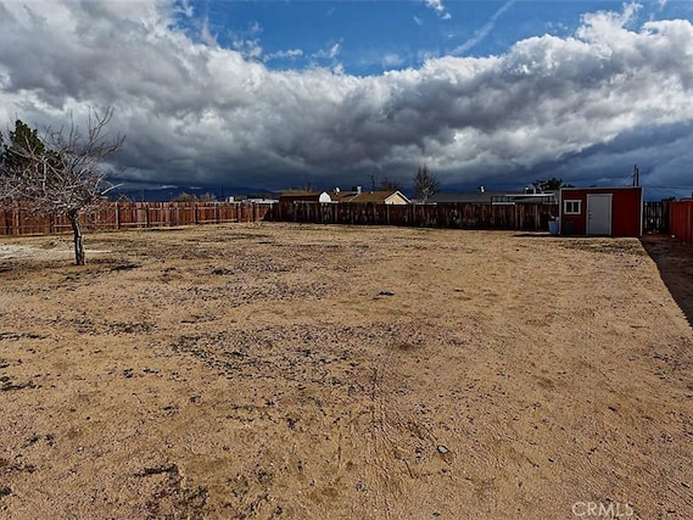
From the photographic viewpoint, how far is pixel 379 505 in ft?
8.49

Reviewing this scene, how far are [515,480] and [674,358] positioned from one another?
124 inches

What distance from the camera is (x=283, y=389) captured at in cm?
405

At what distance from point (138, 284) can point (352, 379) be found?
6.00 m

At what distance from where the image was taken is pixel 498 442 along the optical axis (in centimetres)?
323

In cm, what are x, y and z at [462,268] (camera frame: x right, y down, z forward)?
(272, 20, 1097)

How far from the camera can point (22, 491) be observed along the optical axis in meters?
2.65

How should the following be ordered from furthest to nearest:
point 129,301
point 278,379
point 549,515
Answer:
point 129,301 > point 278,379 > point 549,515

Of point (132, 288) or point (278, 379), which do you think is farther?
point (132, 288)

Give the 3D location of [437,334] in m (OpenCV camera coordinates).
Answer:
(1.11, 0.91, 5.68)

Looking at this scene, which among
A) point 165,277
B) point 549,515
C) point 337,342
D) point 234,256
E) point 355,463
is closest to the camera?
point 549,515

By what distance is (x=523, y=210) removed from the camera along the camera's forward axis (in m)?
27.0

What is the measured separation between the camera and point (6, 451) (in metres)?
3.06

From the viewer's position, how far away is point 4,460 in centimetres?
295

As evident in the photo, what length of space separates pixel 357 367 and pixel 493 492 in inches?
80.1

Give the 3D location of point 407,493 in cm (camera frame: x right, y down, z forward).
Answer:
(35, 135, 269)

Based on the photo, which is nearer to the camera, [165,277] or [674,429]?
[674,429]

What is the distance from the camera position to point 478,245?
17.2 metres

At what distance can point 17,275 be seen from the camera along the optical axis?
9746 mm

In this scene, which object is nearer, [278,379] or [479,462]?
[479,462]

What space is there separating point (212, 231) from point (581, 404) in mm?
22056

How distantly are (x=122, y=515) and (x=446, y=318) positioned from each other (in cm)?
474

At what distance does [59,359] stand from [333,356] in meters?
2.79
